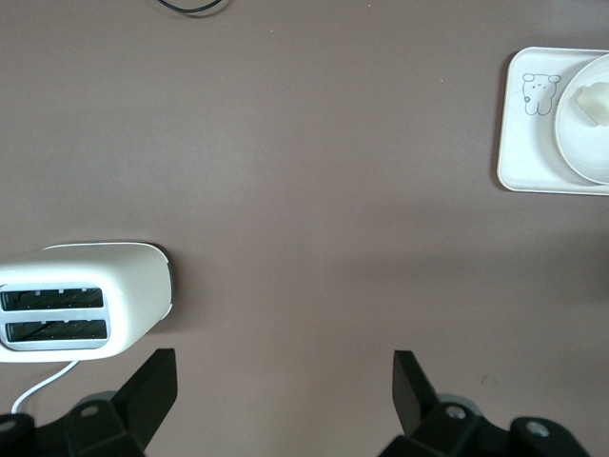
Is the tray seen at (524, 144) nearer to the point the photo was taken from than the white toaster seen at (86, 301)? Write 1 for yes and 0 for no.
0
